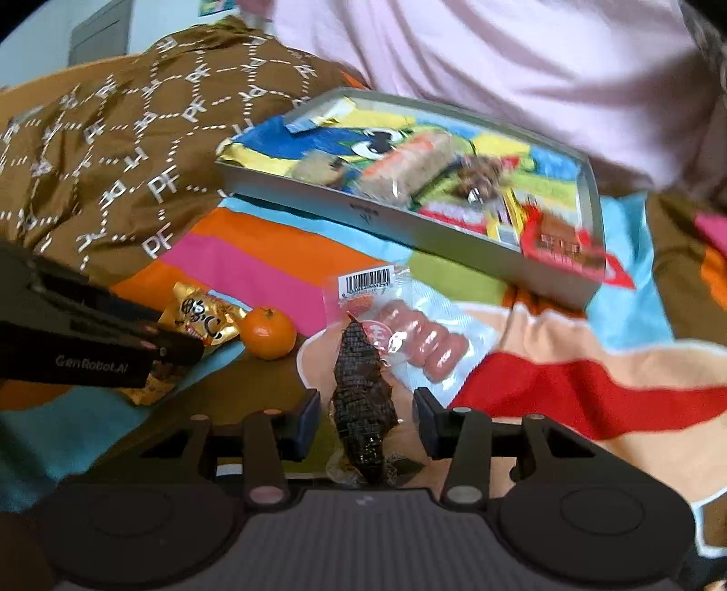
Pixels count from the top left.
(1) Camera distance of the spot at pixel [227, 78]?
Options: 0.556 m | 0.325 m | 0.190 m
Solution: 0.325 m
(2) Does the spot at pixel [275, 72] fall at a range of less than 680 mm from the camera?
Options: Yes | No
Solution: Yes
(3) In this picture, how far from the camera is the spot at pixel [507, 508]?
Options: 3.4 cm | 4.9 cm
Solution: 4.9 cm
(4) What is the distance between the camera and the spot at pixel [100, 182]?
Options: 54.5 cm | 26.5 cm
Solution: 26.5 cm
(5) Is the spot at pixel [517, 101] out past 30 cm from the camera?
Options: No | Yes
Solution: Yes
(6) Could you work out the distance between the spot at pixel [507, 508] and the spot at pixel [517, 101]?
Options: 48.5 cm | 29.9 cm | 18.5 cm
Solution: 48.5 cm
